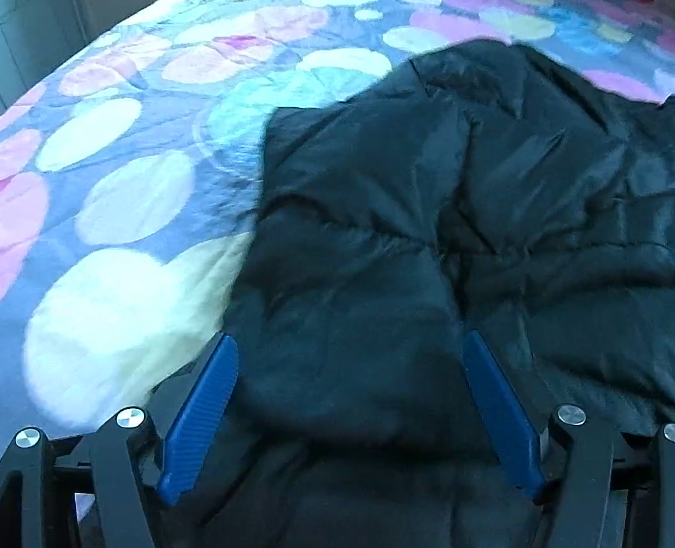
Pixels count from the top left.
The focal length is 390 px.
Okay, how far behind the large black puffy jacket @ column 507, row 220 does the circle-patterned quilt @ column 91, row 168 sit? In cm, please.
8.7
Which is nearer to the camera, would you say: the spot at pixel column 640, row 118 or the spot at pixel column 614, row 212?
spot at pixel column 614, row 212
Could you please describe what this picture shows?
The picture shows a black, padded garment lying on a colourful fabric covered with round spots, with the two blue-padded fingers of a gripper in the foreground.
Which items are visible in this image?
A black padded garment, a multicoloured spotted fabric and two gripper fingers with blue pads are visible.
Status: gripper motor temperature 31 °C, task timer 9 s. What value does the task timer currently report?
9 s
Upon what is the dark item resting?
The black padded garment is resting on a spotted, multicoloured fabric.
